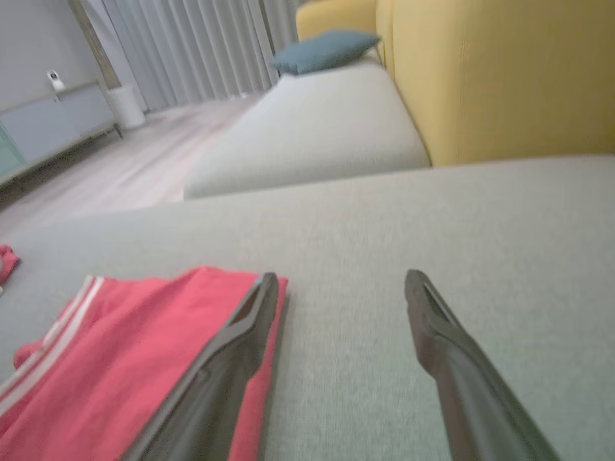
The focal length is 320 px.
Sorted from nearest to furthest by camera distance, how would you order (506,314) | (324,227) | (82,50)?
1. (506,314)
2. (324,227)
3. (82,50)

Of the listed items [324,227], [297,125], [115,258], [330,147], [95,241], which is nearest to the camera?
[324,227]

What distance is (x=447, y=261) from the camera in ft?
0.914

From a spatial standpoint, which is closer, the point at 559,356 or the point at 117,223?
the point at 559,356

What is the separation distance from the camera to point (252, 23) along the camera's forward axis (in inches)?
134.53

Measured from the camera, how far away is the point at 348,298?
268mm

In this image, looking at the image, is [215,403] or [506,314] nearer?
[215,403]

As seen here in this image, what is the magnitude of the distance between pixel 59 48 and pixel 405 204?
145.60 inches

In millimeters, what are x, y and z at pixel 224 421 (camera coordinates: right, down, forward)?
(-19, 43, 69)

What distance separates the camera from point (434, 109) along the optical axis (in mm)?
629

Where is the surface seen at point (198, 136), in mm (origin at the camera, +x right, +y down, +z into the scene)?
(-822, -707, 2536)

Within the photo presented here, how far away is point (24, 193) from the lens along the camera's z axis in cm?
224.4

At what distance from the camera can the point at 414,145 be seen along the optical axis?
0.672m

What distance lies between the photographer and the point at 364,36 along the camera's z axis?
1.648 metres

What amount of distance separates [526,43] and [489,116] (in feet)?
0.356

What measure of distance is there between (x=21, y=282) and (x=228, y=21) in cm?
376.1

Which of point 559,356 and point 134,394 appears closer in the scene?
point 559,356

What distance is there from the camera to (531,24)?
435 mm

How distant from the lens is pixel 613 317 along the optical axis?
0.657 feet

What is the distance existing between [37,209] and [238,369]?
2.399 meters

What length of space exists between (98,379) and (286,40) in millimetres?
3861

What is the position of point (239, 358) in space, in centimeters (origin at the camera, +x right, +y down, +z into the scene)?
(-1.7, 3.3, 8.0)

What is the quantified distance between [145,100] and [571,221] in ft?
14.963
